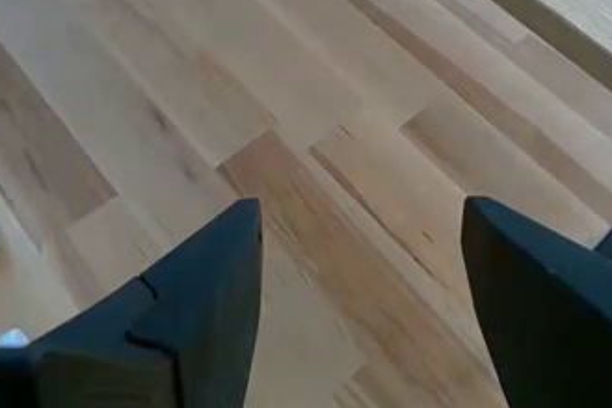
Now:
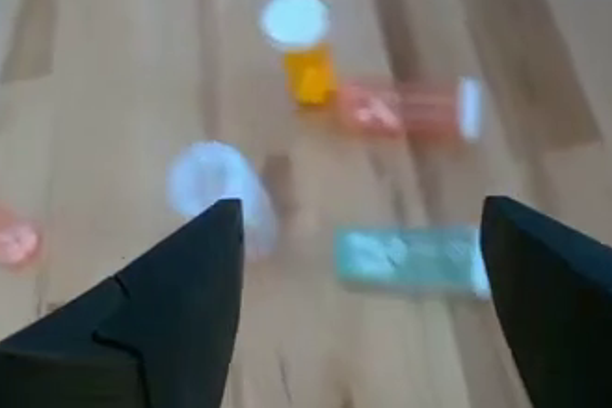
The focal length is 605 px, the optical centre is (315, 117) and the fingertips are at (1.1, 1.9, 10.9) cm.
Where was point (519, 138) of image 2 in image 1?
[38, 224]
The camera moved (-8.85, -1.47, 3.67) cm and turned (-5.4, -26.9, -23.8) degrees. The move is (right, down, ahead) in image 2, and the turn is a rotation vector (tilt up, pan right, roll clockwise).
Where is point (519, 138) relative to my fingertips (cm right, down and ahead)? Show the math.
Same point in image 1: (38, 224)
Lens distortion: small
Corrected for the turn = (38, 224) rotated by (5.4, 26.9, 23.8) degrees = (327, 106)
Parallax in x = 327 - 519 = -192 px
Pixels from centre = 327 - 315 = 12 px
Depth = (focal length · move right - pixels from centre · move ahead) / parallax = (605 · (-8.85) - 12 · 3.67) / (-192) = (-5354.25 - 44.04) / (-192) = -5398.29 / (-192) = 28.1 cm
Right of the camera = (x - centre x) · depth / focal length = (519 - 315) · 28.1 / 605 = 9.5 cm
Down from the camera = (y - centre y) · depth / focal length = (138 - 117) · 28.1 / 605 = 1.0 cm
From the fingertips = (right, down, depth) - fingertips = (9.5, 1.0, 28.1) - (1.1, 1.9, 10.9) = (8.4, -0.9, 17.2) cm
Between the fingers? no
